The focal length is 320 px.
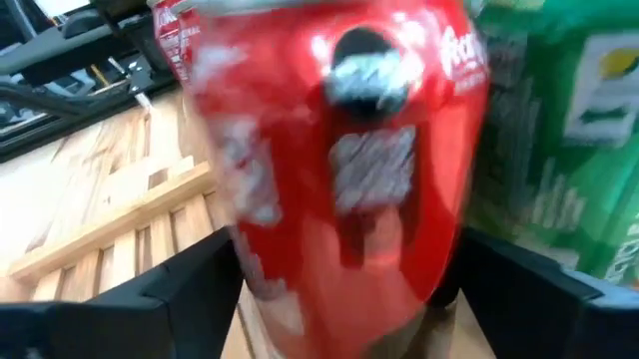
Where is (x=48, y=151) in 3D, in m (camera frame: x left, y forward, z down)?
(0.366, 0.420, -0.037)

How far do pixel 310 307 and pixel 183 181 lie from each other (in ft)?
0.638

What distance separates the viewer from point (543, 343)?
6.7cm

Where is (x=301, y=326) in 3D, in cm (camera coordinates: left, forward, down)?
(0.6, 7.9, 3.6)

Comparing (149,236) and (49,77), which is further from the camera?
(49,77)

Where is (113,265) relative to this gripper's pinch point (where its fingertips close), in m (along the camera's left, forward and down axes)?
(0.152, 0.104, 0.039)

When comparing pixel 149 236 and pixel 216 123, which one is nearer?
pixel 216 123

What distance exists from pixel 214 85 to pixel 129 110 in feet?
1.555

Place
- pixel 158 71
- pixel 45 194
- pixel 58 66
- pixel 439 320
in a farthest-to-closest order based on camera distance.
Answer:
pixel 58 66 > pixel 158 71 > pixel 45 194 > pixel 439 320

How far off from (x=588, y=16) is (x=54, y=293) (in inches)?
11.49

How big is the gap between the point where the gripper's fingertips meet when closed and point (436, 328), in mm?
61

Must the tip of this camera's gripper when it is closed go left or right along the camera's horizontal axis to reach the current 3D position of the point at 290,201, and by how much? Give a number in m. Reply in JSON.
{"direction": "left", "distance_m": 0.018}

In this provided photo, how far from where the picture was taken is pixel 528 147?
0.086 meters

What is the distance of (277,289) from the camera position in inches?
3.02

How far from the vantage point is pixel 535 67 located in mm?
73

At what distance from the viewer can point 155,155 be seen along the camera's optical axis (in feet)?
1.074

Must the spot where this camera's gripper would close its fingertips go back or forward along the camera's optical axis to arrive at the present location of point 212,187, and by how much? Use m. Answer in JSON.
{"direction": "forward", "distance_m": 0.136}

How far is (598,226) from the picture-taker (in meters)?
0.091

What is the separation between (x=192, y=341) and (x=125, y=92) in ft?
1.606

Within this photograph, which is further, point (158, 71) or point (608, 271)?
point (158, 71)

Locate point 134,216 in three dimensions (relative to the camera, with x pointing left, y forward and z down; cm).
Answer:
(14.0, 23.4, 2.8)

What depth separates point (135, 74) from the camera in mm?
481

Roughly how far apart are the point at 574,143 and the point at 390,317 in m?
0.062

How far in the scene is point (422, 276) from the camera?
0.255ft

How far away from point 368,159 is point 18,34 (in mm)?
3289

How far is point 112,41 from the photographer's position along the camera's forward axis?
749mm

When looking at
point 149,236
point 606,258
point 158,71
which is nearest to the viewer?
point 606,258
